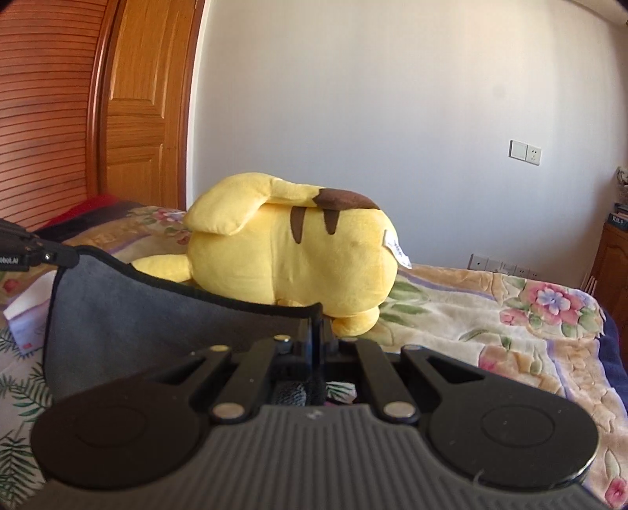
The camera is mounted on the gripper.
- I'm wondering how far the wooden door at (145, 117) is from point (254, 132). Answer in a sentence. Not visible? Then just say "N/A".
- The segment joining point (254, 132) and the wooden door at (145, 117) has a length of 62.5cm.
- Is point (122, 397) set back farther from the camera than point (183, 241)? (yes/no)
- No
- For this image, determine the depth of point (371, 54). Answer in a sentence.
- From where the picture was taken, point (371, 54) is about 111.4cm away.
